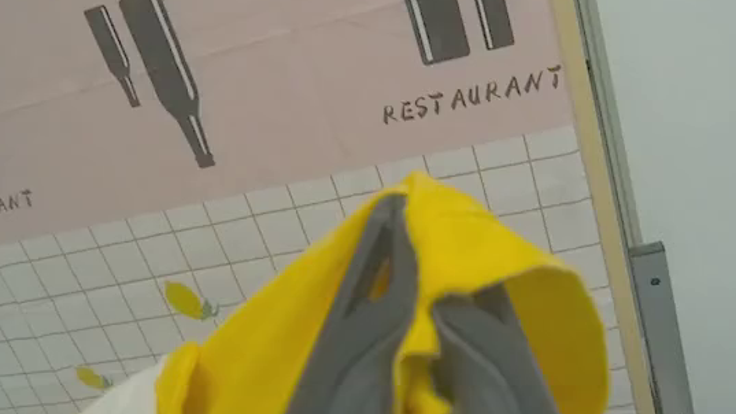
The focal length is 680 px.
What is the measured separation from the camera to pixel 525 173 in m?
0.632

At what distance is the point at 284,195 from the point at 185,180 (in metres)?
0.108

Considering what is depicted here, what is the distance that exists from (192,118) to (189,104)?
15 millimetres

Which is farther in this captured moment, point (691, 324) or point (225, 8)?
point (691, 324)

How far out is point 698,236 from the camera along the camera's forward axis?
0.818 metres

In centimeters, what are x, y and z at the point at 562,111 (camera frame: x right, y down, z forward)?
(17.7, -8.6, 59.8)

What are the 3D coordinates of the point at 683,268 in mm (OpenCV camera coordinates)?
(398, 77, 839)

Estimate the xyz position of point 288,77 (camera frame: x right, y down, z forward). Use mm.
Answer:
(-74, -124, 643)

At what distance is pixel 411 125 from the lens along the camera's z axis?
2.090 ft

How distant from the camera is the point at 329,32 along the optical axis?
2.020ft

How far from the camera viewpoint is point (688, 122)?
75.8 centimetres

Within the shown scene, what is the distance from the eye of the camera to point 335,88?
0.638m

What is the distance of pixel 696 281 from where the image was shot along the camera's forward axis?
0.843m

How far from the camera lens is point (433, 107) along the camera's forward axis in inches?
24.59

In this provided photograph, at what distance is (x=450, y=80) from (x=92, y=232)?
43.9 cm

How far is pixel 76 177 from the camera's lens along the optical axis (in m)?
0.744

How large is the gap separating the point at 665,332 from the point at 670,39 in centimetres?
37.1

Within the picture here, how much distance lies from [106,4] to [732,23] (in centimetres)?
65.0

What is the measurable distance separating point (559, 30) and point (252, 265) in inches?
15.84
